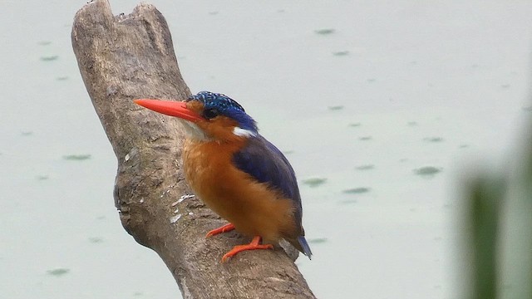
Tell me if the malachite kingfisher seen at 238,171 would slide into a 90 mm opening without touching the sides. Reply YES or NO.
YES
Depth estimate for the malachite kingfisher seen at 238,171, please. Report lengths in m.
0.630 m or so.
